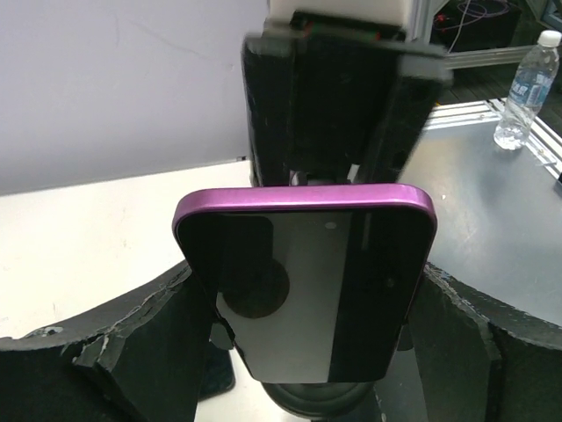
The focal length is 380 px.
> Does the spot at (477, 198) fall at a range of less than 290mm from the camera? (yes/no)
No.
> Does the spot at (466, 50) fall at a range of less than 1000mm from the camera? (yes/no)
No.
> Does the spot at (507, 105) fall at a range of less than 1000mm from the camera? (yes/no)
Yes.
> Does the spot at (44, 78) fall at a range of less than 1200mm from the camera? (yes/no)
Yes.
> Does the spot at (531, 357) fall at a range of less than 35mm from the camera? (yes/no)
No.
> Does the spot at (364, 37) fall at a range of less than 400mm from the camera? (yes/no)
Yes.
